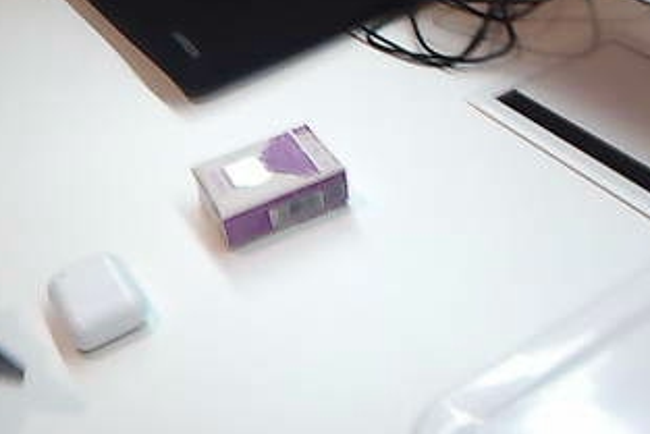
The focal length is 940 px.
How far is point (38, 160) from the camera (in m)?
0.634
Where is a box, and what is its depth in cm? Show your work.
Position in the image: (285, 181)
Edges: (207, 210), (337, 160)
Apparent span = √((337 − 207)² + (210 − 160)²) = 139 px
Real span ≈ 7.7 cm
Distance from the camera = focal length × real span ÷ apparent span = 940 × 7.7 ÷ 139 = 52.1 cm
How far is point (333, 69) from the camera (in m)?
0.648
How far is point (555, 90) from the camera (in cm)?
57.9
